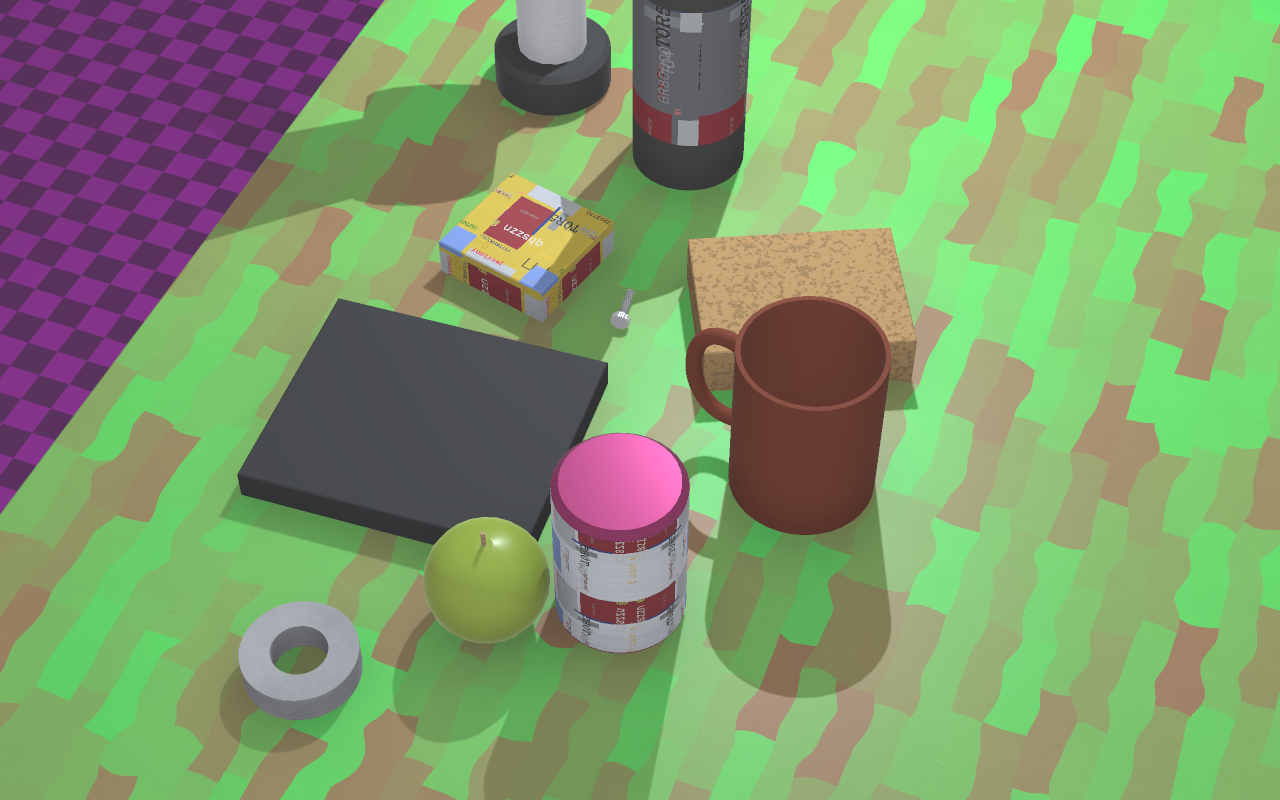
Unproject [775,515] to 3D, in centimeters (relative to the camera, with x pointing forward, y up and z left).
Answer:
(123.6, -6.7, -7.8)

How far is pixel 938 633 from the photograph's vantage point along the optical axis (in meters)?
1.198

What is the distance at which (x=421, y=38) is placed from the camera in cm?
154.1

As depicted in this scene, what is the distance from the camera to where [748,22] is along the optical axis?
1.362 meters

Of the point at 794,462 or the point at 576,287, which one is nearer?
the point at 794,462

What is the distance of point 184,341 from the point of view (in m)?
1.344

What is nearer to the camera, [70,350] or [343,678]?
[343,678]

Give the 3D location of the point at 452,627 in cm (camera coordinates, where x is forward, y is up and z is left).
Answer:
(116.3, -12.4, 10.2)

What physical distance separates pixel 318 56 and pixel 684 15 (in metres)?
1.387

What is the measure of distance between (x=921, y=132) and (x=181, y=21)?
1.456 meters

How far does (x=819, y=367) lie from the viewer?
125.8cm

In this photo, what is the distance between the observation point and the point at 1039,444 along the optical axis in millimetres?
1290

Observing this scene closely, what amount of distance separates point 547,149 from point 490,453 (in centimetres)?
29.0

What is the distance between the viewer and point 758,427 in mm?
1190

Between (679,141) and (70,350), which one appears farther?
(70,350)

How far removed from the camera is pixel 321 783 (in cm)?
113.3

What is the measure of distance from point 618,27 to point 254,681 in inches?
24.07
